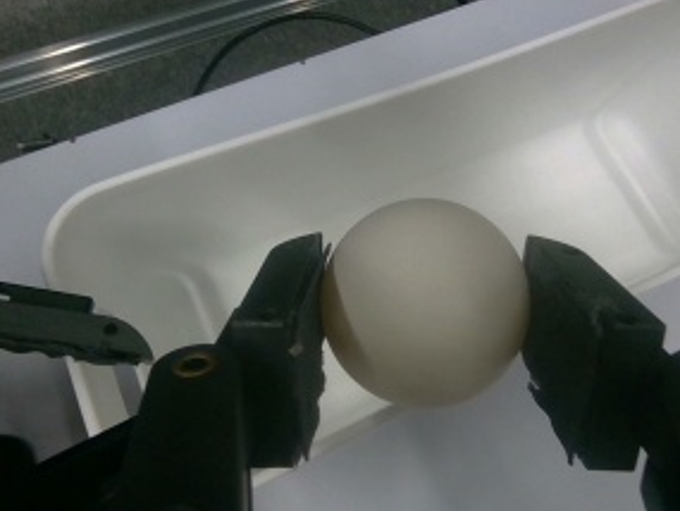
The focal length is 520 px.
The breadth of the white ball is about 1.4 inches.
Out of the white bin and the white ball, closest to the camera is the white ball.
